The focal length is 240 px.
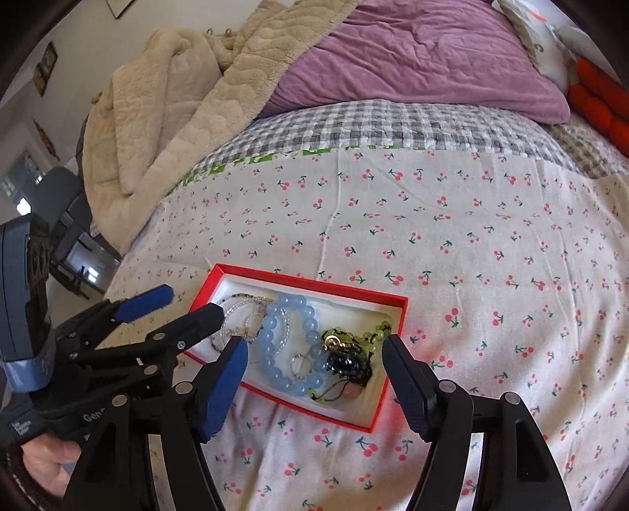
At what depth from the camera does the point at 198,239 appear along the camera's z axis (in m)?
0.32

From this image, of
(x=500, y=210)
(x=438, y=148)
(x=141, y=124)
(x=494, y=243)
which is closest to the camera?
(x=494, y=243)

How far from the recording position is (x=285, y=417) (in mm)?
178

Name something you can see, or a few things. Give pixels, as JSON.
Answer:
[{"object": "light blue bead bracelet", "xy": [291, 341]}, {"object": "green bead string", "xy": [374, 337]}]

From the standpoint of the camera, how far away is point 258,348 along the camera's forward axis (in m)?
0.18

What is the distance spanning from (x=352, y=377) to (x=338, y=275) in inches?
4.42

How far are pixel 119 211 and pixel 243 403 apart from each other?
66.0 centimetres

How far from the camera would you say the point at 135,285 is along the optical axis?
34.6cm

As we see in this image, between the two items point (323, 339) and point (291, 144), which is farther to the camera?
point (291, 144)

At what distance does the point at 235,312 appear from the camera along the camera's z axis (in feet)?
0.68

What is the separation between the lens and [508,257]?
0.19 meters

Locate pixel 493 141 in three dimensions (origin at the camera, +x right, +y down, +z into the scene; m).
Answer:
(0.258, -0.196, 0.238)

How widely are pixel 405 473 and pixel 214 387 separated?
0.500ft

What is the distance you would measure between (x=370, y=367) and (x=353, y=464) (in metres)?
0.08

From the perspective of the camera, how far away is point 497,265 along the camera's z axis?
0.19m

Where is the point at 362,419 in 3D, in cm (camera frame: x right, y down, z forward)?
(2.9, 8.8, 12.8)

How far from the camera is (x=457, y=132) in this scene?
26.5cm

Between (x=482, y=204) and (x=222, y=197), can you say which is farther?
(x=222, y=197)
